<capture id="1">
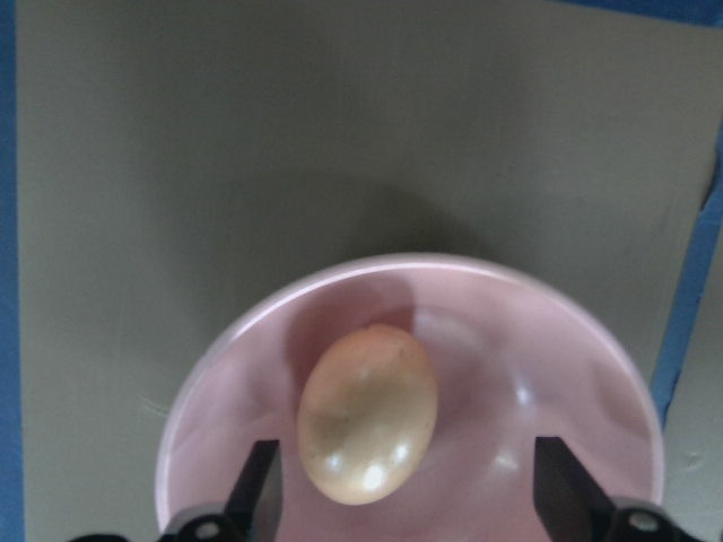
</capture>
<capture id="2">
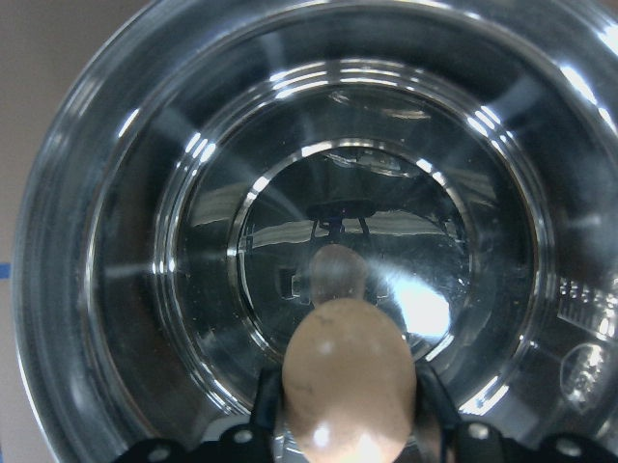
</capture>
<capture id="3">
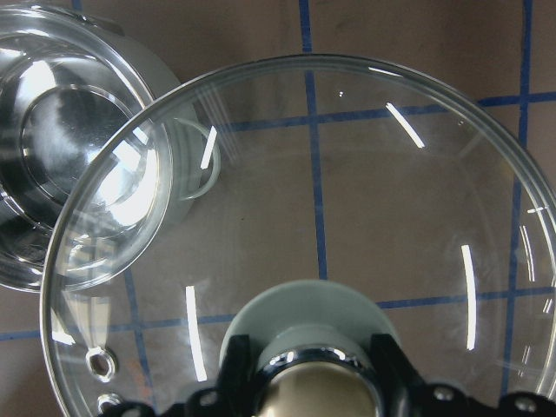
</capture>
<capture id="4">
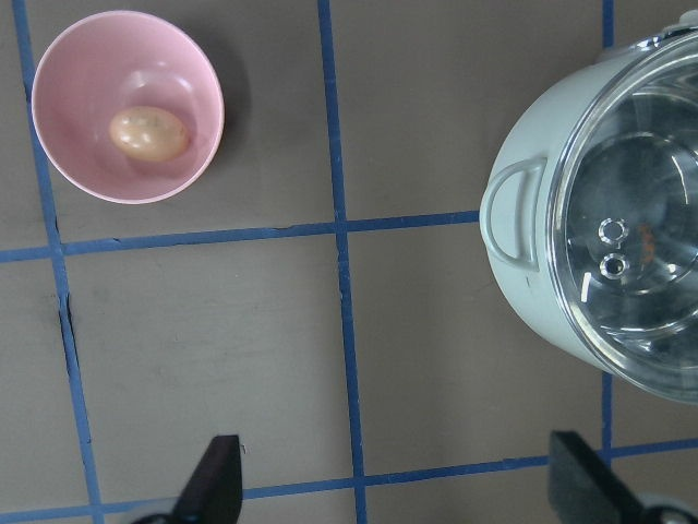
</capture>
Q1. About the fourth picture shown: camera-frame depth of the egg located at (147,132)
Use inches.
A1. Somewhere near 15.7 inches.

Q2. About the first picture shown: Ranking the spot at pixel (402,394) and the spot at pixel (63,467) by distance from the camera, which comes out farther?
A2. It's the spot at pixel (63,467).

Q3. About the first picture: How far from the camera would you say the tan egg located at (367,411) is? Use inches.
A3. 6.0 inches from the camera.

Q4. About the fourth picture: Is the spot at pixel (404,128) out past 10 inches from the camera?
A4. yes

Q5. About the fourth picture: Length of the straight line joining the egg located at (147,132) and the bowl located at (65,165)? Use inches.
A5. approx 2.6 inches

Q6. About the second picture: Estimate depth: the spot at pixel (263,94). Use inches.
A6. Around 8.6 inches.

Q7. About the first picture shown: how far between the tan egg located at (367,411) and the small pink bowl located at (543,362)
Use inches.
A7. Close to 2.2 inches.

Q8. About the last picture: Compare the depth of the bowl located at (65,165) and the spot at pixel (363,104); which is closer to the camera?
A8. Should be the bowl located at (65,165).

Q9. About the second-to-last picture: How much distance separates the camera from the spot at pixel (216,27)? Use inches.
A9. The depth is 17.0 inches.

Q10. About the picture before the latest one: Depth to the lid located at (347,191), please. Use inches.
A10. It's 17.3 inches away.

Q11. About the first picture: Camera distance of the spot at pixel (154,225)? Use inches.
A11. Looks like 6.8 inches.

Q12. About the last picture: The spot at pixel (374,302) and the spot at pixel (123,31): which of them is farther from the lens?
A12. The spot at pixel (374,302) is further.

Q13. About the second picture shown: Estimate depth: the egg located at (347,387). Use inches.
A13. Approximately 5.3 inches.

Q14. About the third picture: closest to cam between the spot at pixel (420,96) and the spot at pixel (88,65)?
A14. Should be the spot at pixel (420,96).

